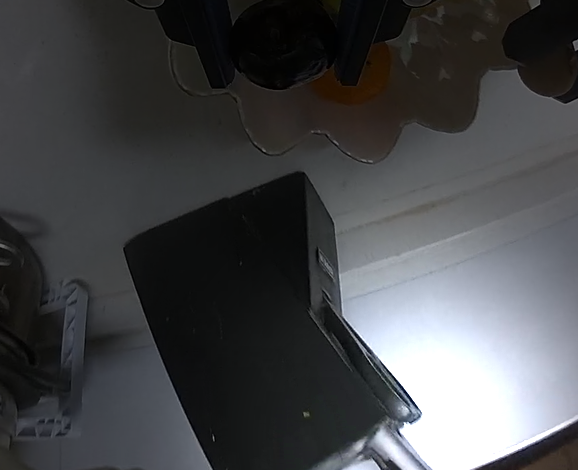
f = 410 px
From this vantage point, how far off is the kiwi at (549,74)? Approximately 12.0cm
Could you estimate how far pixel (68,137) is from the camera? Approximately 25.2cm
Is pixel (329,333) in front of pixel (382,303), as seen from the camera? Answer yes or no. Yes
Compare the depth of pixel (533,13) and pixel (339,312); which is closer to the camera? Pixel (533,13)
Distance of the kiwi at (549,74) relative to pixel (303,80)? Approximately 9.3cm
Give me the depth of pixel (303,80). Approximately 10.8cm
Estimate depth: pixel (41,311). Approximately 36.5cm
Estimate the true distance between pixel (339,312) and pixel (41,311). Approximately 29.5cm
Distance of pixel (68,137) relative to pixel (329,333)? Approximately 21.7cm
